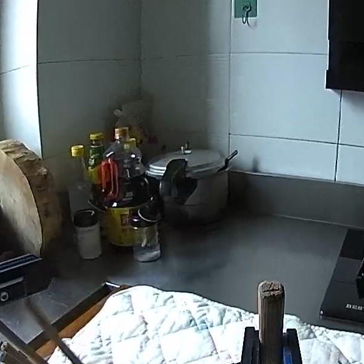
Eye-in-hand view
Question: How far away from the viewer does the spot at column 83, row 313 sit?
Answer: Approximately 27.3 inches.

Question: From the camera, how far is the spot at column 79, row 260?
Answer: Approximately 34.0 inches.

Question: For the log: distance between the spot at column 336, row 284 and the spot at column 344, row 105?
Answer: Approximately 19.5 inches.

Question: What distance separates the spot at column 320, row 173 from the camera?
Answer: Approximately 39.5 inches.

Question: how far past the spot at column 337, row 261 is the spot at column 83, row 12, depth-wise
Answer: Approximately 7.6 inches.

